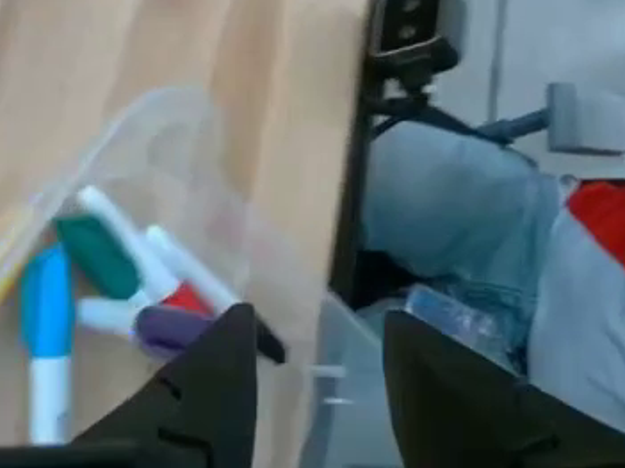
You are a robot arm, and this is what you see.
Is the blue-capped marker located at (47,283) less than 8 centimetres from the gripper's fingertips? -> No
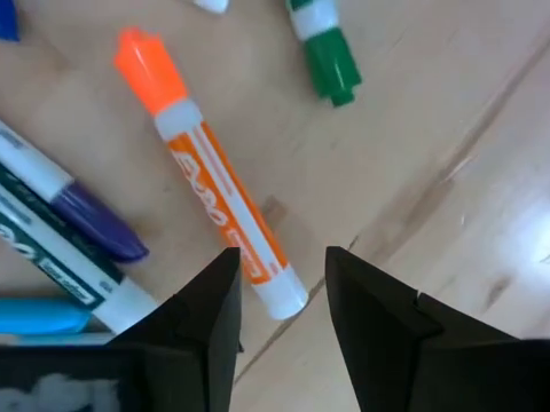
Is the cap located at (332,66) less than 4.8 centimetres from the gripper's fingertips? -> No
